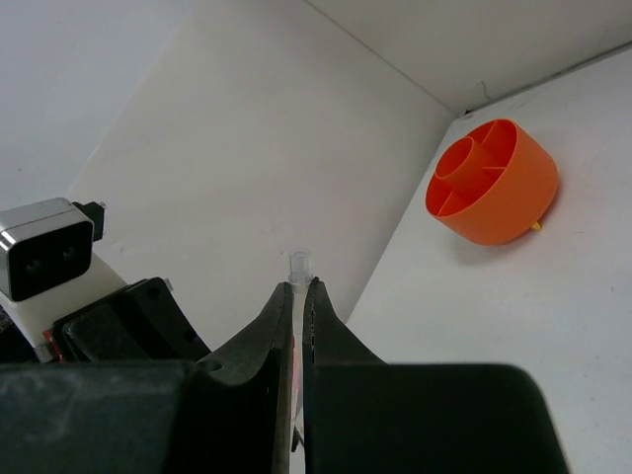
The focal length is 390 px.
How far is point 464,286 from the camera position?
0.53m

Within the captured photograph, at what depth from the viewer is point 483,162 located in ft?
1.51

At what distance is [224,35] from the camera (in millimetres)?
728

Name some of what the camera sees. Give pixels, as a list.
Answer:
- thin clear tube [300, 264]

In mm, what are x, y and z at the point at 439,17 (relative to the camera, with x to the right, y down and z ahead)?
(204, -371, 643)

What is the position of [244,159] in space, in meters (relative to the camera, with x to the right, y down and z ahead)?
(-0.139, -0.152, 0.738)

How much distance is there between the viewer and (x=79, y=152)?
0.66 m

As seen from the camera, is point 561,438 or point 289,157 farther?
point 289,157

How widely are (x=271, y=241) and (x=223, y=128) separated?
22.8 cm

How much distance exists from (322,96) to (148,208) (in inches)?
15.68

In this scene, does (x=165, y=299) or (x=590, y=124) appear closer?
(x=165, y=299)

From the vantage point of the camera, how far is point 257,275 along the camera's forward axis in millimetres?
744

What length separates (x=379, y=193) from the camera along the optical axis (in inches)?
32.05

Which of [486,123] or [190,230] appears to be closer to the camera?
[486,123]

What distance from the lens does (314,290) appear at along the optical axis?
12.9cm

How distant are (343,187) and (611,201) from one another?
1.548 ft

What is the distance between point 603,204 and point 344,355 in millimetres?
447

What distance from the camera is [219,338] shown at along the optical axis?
724 millimetres
